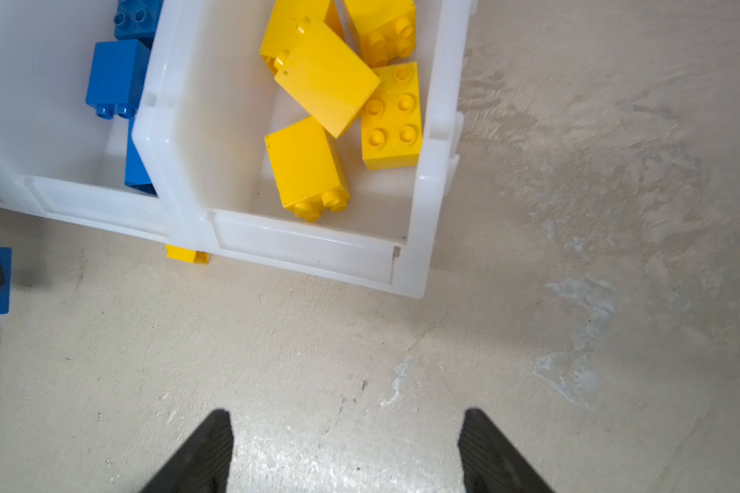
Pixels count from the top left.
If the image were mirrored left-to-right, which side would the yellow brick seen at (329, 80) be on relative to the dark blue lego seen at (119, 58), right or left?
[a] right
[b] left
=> [b]
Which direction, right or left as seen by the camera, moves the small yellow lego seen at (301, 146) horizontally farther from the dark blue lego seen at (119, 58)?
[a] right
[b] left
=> [a]
